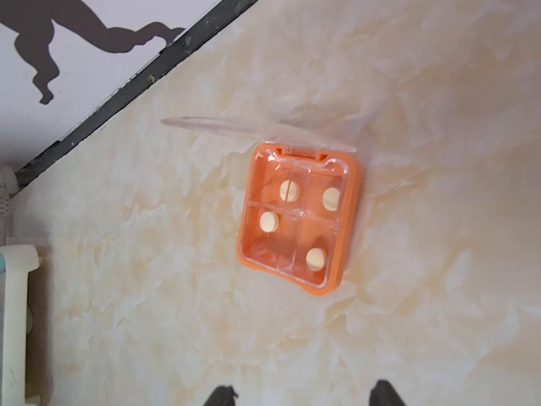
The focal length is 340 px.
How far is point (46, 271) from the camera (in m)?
0.392
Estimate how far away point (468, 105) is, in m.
0.150
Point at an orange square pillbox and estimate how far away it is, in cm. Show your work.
Location: (298, 223)
Opposite edges: (238, 256), (271, 123)
Span in the image = √((271 − 238)² + (256 − 123)²) = 137 px
Actual span ≈ 8.1 cm
Depth = focal length × actual span / span in the image = 340 × 8.1 / 137 = 20.1 cm
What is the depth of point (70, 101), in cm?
35.7
